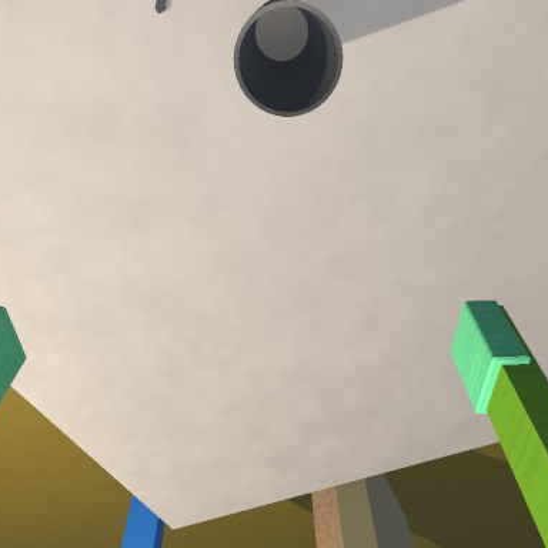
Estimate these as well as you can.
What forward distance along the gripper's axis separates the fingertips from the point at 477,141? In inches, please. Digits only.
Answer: 13.5
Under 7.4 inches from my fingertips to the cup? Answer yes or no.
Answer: no
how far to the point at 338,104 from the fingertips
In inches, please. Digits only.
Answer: 13.6
